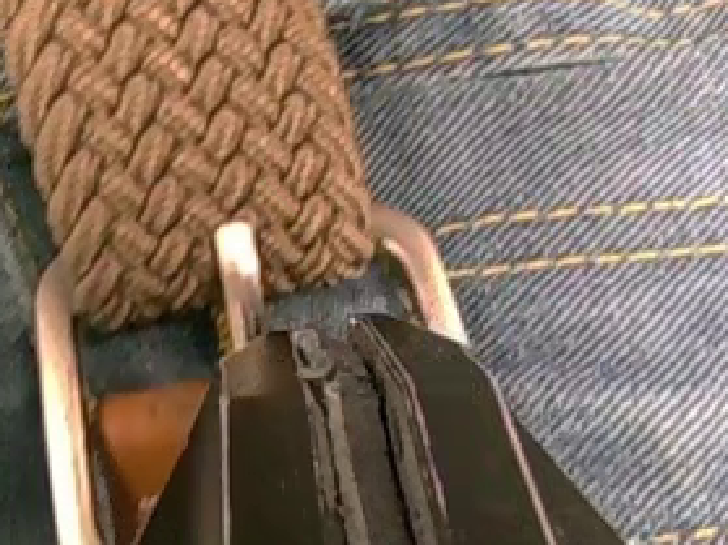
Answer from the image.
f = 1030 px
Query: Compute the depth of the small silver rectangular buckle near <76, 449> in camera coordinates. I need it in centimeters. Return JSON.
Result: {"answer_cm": 9.1}
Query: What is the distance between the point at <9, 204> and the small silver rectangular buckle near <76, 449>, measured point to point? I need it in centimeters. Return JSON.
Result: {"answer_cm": 3.2}
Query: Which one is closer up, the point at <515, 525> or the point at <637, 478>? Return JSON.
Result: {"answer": "point at <515, 525>"}
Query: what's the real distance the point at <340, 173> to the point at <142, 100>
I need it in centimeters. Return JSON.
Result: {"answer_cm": 2.0}
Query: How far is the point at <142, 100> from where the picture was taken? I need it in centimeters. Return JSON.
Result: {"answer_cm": 9.3}
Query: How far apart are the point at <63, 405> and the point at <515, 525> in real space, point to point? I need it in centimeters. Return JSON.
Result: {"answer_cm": 4.6}
